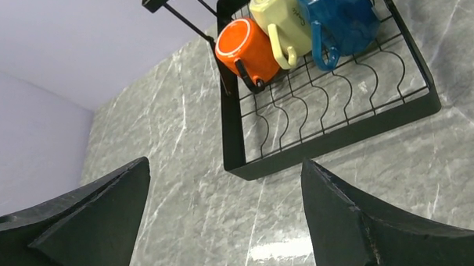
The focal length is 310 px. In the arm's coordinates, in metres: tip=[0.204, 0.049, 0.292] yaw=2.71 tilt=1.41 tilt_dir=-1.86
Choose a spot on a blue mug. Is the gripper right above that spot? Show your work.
Blue mug: pixel (333, 1)
Going straight down, the gripper lands at: (397, 235)
Error right in the image ≈ 0.019 m (measured parallel to the ground, though from here the point appears left of the landing spot)
Error up in the image ≈ 0.254 m
Image right, in the arm's axes = (cos(yaw), sin(yaw)) = (cos(2.71), sin(2.71)) = (-0.908, 0.418)
Image up, in the arm's axes = (-sin(yaw), cos(yaw)) = (-0.418, -0.908)
Move = error right × image right + error up × image up = 0.019 × (-0.908, 0.418) + 0.254 × (-0.418, -0.908) = (-0.123, -0.223) m
Goal = tip + move = (0.204, 0.049) + (-0.123, -0.223) = (0.081, -0.174) m
Distance to move = √((-0.123)² + (-0.223)²) = 0.255 m
Lined up (within 0.02 m)? 0.255 ≥ 0.02, so no
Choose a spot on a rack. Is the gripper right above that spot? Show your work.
Rack: pixel (312, 112)
Going straight down, the gripper lands at: (397, 235)
Error right in the image ≈ -0.082 m
Error up in the image ≈ 0.191 m
Image right, in the arm's axes = (cos(yaw), sin(yaw)) = (cos(2.71), sin(2.71)) = (-0.908, 0.418)
Image up, in the arm's axes = (-sin(yaw), cos(yaw)) = (-0.418, -0.908)
Move = error right × image right + error up × image up = -0.082 × (-0.908, 0.418) + 0.191 × (-0.418, -0.908) = (-0.005, -0.208) m
Goal = tip + move = (0.204, 0.049) + (-0.005, -0.208) = (0.199, -0.159) m
Distance to move = √((-0.005)² + (-0.208)²) = 0.208 m
Lined up (within 0.02 m)? 0.208 ≥ 0.02, so no
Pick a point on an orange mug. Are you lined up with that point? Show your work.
Orange mug: pixel (242, 48)
Going straight down, the gripper lands at: (397, 235)
Error right in the image ≈ -0.131 m
Error up in the image ≈ 0.274 m
Image right, in the arm's axes = (cos(yaw), sin(yaw)) = (cos(2.71), sin(2.71)) = (-0.908, 0.418)
Image up, in the arm's axes = (-sin(yaw), cos(yaw)) = (-0.418, -0.908)
Move = error right × image right + error up × image up = -0.131 × (-0.908, 0.418) + 0.274 × (-0.418, -0.908) = (0.004, -0.304) m
Goal = tip + move = (0.204, 0.049) + (0.004, -0.304) = (0.208, -0.255) m
Distance to move = √(0.004² + (-0.304)²) = 0.304 m
Lined up (within 0.02 m)? 0.304 ≥ 0.02, so no
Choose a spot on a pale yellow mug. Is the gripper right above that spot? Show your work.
Pale yellow mug: pixel (274, 8)
Going straight down, the gripper lands at: (397, 235)
Error right in the image ≈ -0.059 m
Error up in the image ≈ 0.294 m
Image right, in the arm's axes = (cos(yaw), sin(yaw)) = (cos(2.71), sin(2.71)) = (-0.908, 0.418)
Image up, in the arm's axes = (-sin(yaw), cos(yaw)) = (-0.418, -0.908)
Move = error right × image right + error up × image up = -0.059 × (-0.908, 0.418) + 0.294 × (-0.418, -0.908) = (-0.069, -0.292) m
Goal = tip + move = (0.204, 0.049) + (-0.069, -0.292) = (0.135, -0.243) m
Distance to move = √((-0.069)² + (-0.292)²) = 0.300 m
Lined up (within 0.02 m)? 0.300 ≥ 0.02, so no
